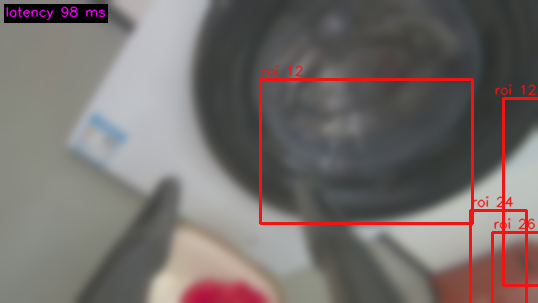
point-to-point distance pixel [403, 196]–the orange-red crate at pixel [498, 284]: 123.2 centimetres.
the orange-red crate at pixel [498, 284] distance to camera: 134.2 centimetres.
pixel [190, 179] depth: 57.3 centimetres.
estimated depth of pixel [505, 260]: 139.7 centimetres.
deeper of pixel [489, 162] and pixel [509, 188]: Pixel [509, 188].
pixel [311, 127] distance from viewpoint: 51.9 centimetres.
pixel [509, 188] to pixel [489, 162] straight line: 92.0 centimetres.
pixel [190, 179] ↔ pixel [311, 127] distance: 25.7 centimetres.
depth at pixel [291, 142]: 51.4 centimetres.
